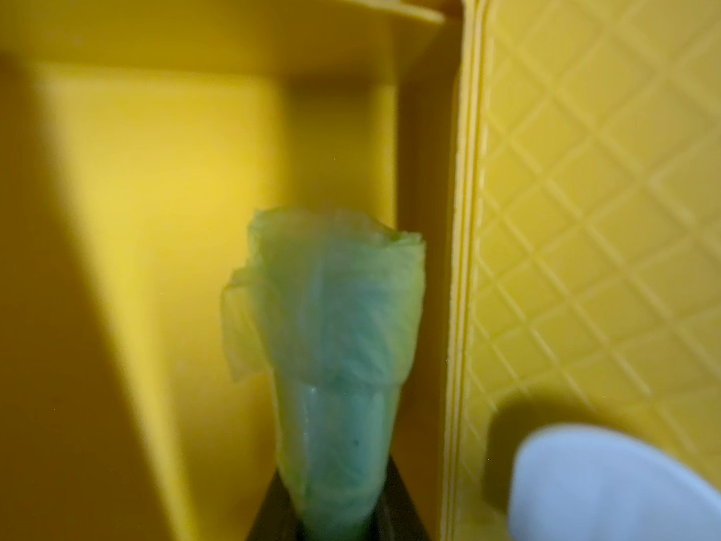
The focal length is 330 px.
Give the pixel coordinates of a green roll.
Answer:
[331, 337]

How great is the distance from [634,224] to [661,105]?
1.9 centimetres

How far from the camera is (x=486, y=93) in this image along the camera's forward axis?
79 millimetres

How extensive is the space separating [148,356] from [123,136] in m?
0.064

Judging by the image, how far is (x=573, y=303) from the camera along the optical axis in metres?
0.081

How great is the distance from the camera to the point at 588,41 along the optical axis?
0.066m

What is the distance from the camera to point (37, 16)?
0.055m

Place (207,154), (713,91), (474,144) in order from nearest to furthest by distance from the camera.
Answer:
(713,91)
(474,144)
(207,154)

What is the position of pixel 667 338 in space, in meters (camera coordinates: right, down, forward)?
(0.059, 0.012, 0.072)

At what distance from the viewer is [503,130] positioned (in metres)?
0.079

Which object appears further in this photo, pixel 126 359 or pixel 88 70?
pixel 126 359

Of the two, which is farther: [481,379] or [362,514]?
[481,379]

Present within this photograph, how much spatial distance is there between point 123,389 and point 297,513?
0.233 feet

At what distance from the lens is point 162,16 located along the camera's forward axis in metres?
0.062

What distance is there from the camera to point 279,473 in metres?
0.077

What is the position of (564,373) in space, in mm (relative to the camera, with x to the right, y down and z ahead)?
(49, 23, 87)

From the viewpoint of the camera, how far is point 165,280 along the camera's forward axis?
0.333ft

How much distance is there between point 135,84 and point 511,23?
9.4cm
